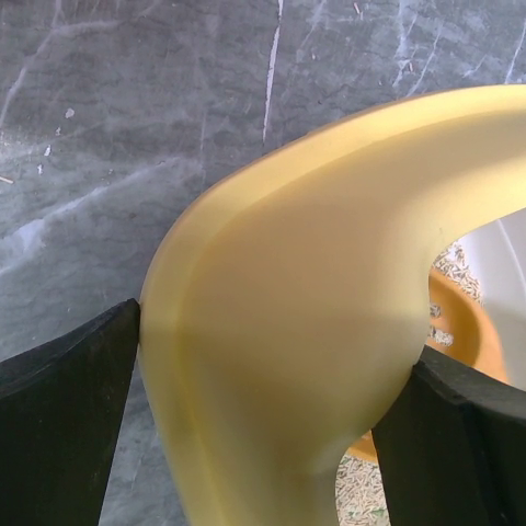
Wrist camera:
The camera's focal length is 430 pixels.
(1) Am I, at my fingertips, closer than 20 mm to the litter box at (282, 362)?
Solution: no
